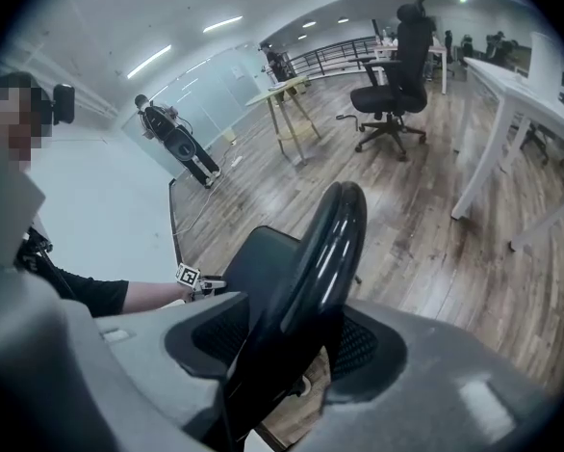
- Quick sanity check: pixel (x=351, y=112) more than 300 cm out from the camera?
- No.
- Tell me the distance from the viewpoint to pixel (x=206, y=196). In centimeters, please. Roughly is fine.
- About 199 cm.
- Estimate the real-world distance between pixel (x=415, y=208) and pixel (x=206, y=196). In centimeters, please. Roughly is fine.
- About 234 cm.
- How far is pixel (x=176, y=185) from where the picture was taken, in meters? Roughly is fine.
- About 3.27 m.
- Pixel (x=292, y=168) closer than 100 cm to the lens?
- No.
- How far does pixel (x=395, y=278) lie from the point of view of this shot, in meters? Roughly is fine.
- About 0.60 m.
